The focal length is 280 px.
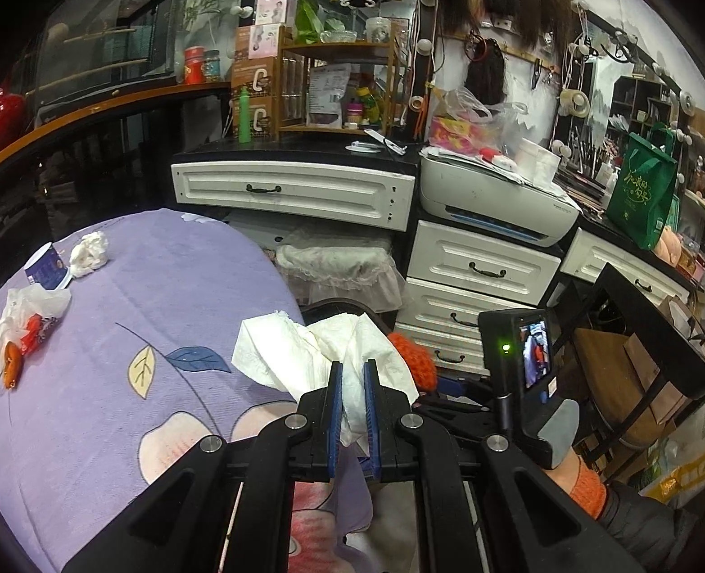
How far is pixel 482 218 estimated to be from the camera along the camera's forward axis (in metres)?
0.60

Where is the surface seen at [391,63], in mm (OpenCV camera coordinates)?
(102, -600, 558)

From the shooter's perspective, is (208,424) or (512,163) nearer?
(208,424)

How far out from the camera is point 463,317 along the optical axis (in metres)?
0.78

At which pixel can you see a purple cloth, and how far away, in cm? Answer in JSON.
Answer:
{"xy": [128, 275], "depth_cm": 25.4}

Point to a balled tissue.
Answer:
(89,254)

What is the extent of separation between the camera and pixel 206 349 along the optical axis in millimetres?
192

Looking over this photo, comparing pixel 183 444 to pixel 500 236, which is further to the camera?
pixel 500 236

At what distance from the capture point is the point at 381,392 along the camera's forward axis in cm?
9.6

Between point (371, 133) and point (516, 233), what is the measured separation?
1.458 ft

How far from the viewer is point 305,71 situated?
75.9 cm

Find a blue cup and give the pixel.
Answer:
[47, 268]

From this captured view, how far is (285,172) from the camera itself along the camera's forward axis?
2.170ft

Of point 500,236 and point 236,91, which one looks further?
point 236,91

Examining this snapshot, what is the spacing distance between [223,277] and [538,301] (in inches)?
31.95

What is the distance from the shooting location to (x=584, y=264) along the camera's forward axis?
0.59m

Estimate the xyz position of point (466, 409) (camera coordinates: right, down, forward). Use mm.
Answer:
(87, 93, 183)

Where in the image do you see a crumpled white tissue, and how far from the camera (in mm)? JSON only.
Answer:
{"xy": [309, 347], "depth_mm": 137}

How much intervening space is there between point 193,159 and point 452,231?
799mm

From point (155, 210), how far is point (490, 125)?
2.520ft

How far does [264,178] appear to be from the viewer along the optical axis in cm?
68.4
